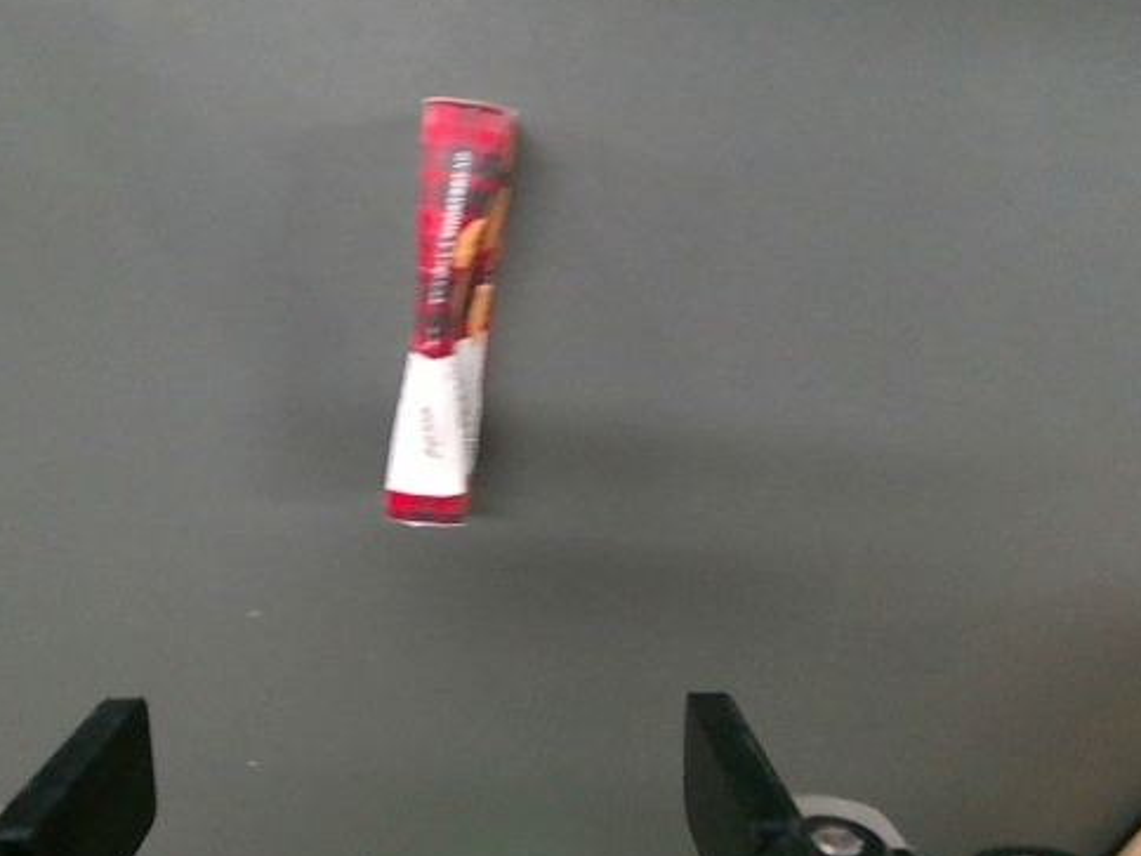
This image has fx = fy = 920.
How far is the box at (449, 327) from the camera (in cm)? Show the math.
Actual size ≈ 20.8 cm
Edges: (430, 524), (472, 102)
Size in pixels = √((472 − 430)² + (524 − 102)²) = 424 px
Distance = focal length × actual size ÷ size in pixels = 920 × 20.8 ÷ 424 = 45.1 cm
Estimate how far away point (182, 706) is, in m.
0.619
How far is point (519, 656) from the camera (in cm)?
60.7
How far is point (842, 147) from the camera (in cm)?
52.5
